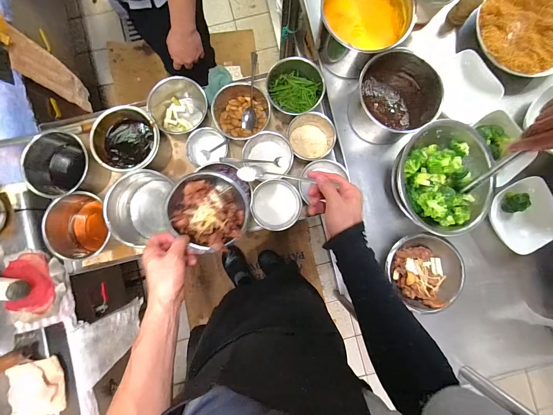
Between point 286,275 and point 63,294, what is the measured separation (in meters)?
0.976

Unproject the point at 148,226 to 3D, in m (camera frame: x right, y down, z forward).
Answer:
(-0.324, 0.047, 0.711)

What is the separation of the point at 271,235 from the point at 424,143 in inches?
38.80

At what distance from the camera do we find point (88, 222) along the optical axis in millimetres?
759

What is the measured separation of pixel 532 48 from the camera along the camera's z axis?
667mm

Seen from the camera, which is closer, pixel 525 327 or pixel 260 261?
pixel 525 327

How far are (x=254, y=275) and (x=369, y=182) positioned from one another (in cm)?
94.0

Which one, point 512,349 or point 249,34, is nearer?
point 512,349

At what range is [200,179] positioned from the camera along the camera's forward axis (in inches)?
23.22

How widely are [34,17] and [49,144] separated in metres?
0.747

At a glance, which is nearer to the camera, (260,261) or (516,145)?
(516,145)

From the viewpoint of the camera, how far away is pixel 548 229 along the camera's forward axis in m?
0.611

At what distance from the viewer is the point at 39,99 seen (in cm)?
85.0

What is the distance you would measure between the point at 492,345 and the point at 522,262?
0.668ft

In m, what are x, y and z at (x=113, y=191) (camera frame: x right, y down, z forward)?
(-0.376, -0.038, 0.650)

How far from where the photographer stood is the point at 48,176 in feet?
2.324

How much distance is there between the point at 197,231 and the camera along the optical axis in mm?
570

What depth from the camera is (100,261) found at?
2.395 feet

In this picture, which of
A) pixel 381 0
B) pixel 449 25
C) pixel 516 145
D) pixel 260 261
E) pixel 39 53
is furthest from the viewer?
pixel 260 261

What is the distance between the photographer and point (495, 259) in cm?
65.3

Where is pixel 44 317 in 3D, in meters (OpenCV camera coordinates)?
(-0.561, 0.267, 0.680)

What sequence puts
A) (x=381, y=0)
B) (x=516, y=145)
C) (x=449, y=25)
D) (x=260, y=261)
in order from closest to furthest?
(x=516, y=145), (x=381, y=0), (x=449, y=25), (x=260, y=261)

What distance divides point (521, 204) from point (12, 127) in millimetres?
1265
